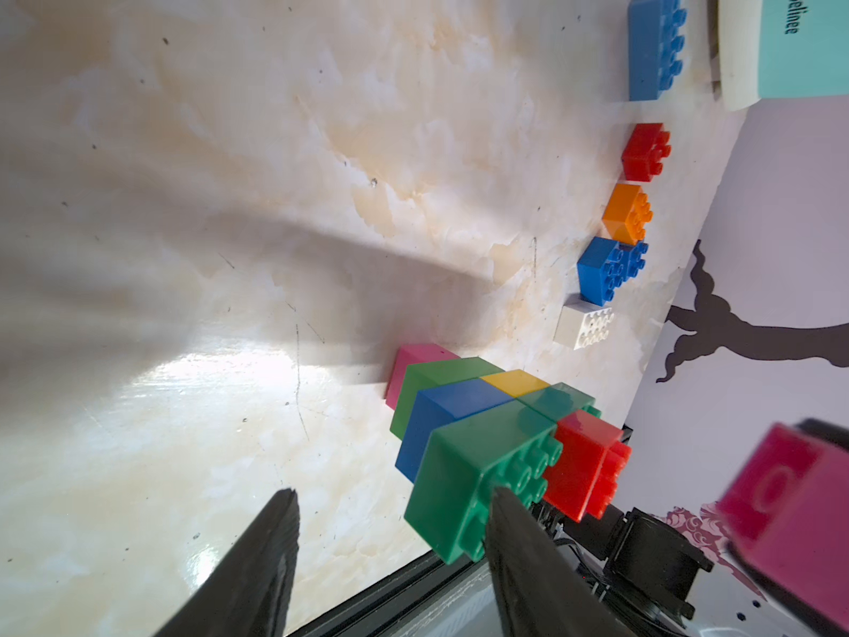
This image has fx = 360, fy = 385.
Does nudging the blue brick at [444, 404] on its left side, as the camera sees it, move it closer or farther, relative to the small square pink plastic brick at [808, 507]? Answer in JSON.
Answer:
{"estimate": "closer"}
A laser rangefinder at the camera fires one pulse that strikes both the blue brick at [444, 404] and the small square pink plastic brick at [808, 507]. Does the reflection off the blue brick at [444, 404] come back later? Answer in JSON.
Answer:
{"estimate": "yes"}
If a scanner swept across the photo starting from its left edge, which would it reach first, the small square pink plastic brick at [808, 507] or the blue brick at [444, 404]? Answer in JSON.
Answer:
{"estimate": "the blue brick"}
